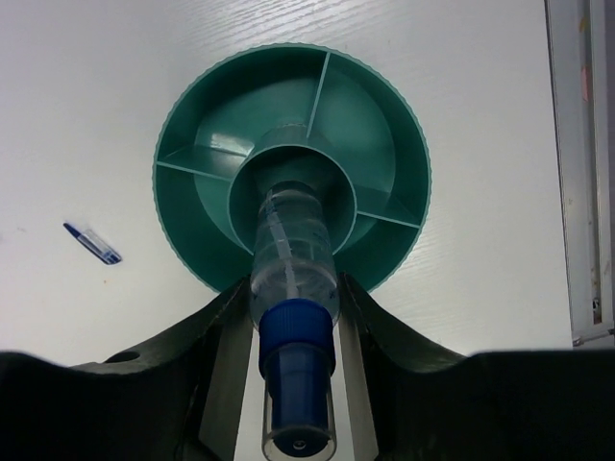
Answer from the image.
* **distance from fingertips to the blue cap at pixel [297, 325] (centimeters):** 3.9
